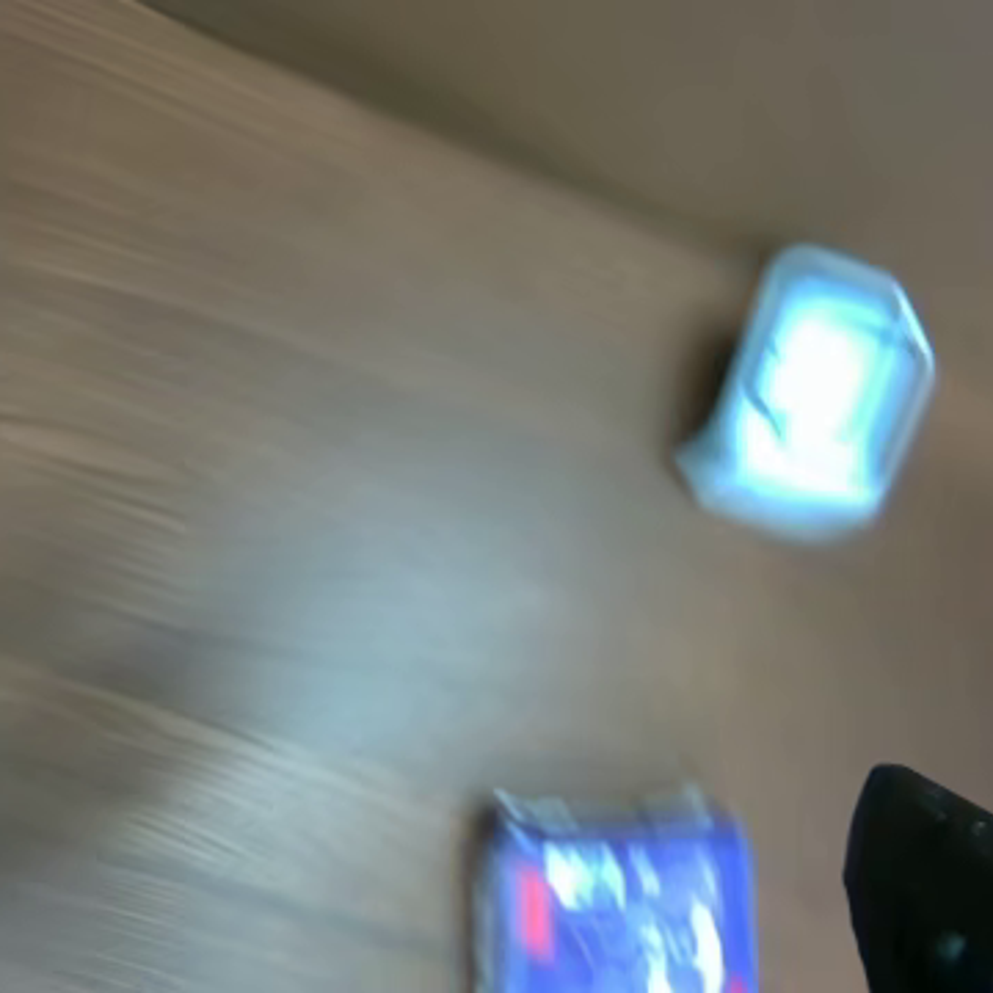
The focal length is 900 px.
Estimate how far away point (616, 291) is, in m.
0.568
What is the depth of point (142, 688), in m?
0.464
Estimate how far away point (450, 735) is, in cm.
49.3
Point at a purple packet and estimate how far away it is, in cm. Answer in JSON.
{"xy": [616, 886], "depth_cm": 43.5}
